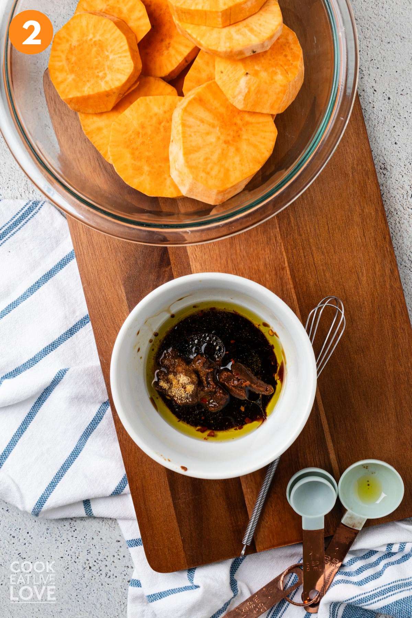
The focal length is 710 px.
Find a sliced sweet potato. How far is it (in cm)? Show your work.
Position in the image: (216, 145)
Edge pixels: (208, 203), (216, 83)
Apparent size = √((216 − 208)² + (203 − 83)²) = 120 px
Real size ≈ 6.6 cm
Distance from the camera = focal length × real size / apparent size = 710 × 6.6 / 120 = 39.0 cm
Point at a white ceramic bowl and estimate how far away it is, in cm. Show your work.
Position in the image: (182, 443)
Edge pixels: (125, 321), (295, 437)
Apparent size = √((295 − 125)² + (437 − 321)²) = 206 px
Real size ≈ 12.2 cm
Distance from the camera = focal length × real size / apparent size = 710 × 12.2 / 206 = 42.0 cm
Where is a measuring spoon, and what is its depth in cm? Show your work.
Position in the image: (360, 506)
Edge pixels: (307, 611), (384, 461)
Apparent size = √((384 − 307)² + (611 − 461)²) = 169 px
Real size ≈ 11.1 cm
Distance from the camera = focal length × real size / apparent size = 710 × 11.1 / 169 = 46.6 cm
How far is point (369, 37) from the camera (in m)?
0.487
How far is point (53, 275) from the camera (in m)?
0.528
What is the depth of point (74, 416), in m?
0.522
